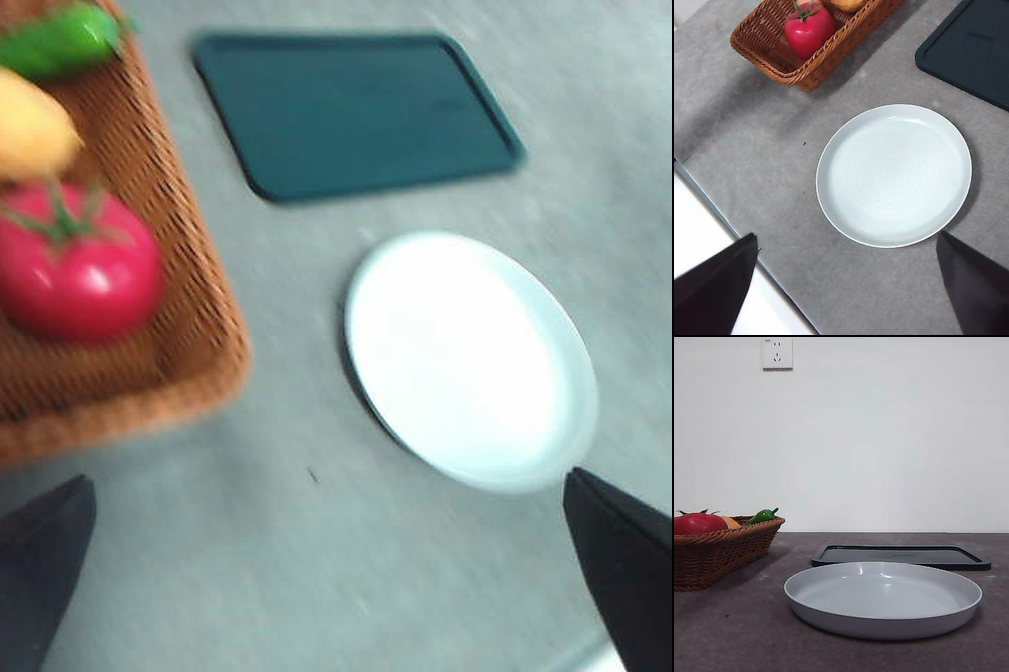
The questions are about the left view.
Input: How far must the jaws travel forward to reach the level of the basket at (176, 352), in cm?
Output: 22.5 centimeters
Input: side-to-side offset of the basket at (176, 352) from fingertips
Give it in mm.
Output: left: 88 millimeters
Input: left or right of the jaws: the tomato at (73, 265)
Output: left
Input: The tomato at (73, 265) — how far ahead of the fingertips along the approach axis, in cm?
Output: 18.4 centimeters
